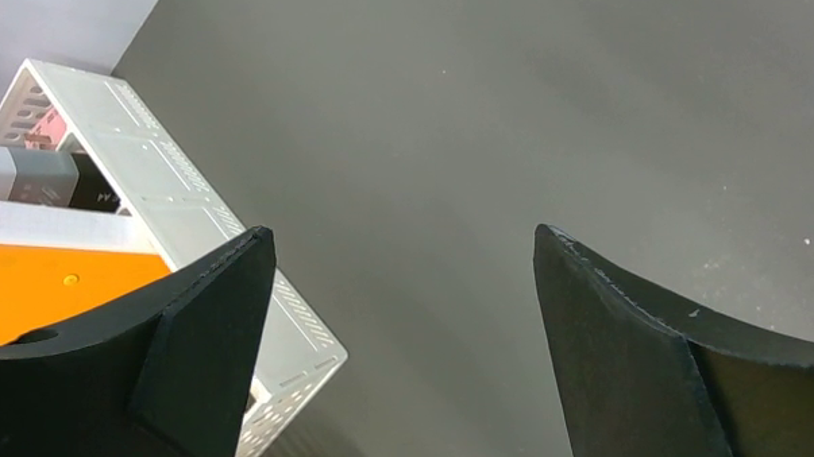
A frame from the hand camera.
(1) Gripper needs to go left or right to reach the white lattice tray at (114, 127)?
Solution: I'm going with left.
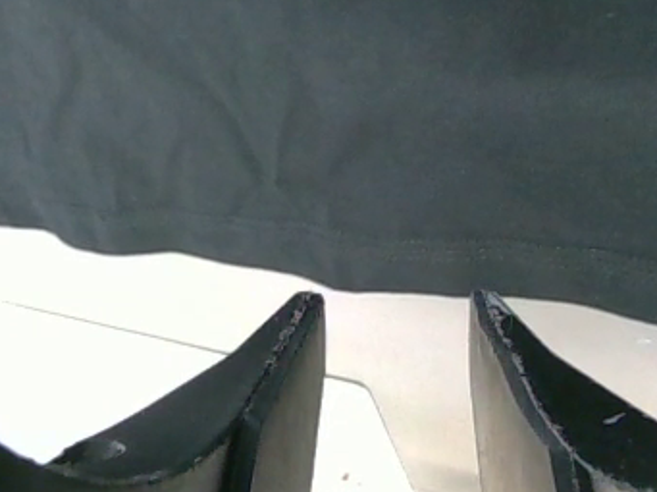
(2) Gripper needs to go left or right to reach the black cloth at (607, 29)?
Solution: I'm going with right.
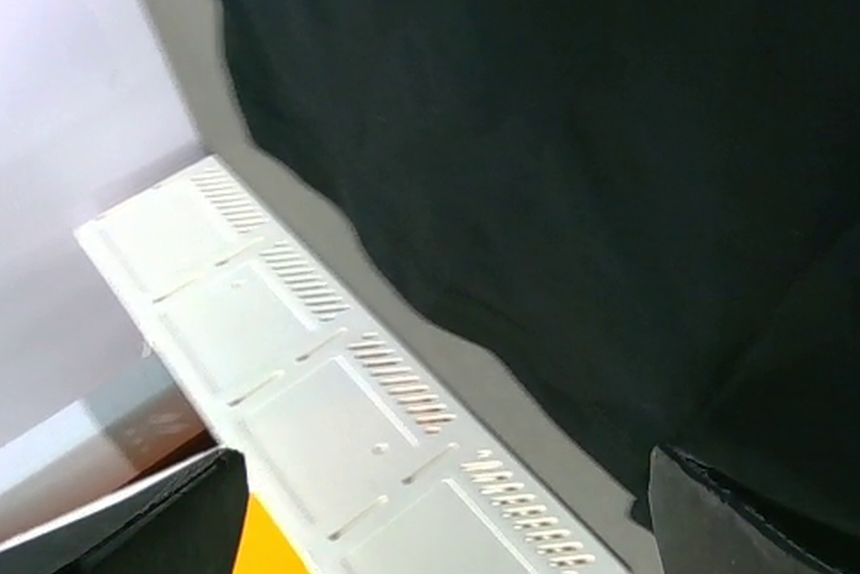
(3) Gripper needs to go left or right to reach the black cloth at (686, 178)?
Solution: I'm going with right.
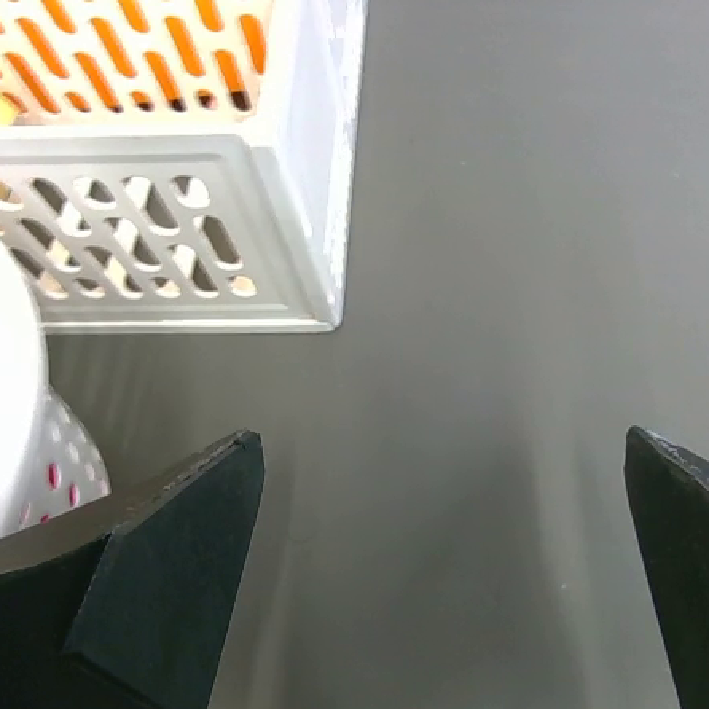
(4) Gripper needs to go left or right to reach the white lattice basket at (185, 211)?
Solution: I'm going with left.
